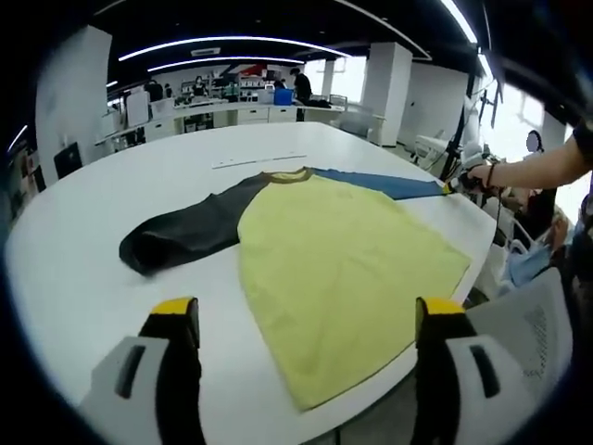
Input: Compare the depth of the thin pale strip at (x=259, y=161) and the dark grey sleeve at (x=185, y=233); which is closer to the camera?
Output: the dark grey sleeve
Input: Distance from camera to pixel (x=157, y=296): does it exceed 44 centimeters? Answer yes or no.
Output: no
Input: Guess how far the garment at (x=343, y=250) is from the lens. Give it in cm.
Output: 28.3 centimeters
Input: From where this photo was taken, how far away is pixel (x=403, y=291)? Give it in cm.
Output: 22.9 centimeters
Input: How far apart, point to point, are pixel (x=157, y=296) and the thin pale strip at (x=259, y=161)? Give it in cm.
Output: 44.0 centimeters
Input: Give the depth of pixel (x=464, y=179) relative to the camera. Give it in cm.
Output: 39.0 centimeters
Input: Less than 250 centimeters between the lens and pixel (x=339, y=66)? Answer yes or no.
Output: no
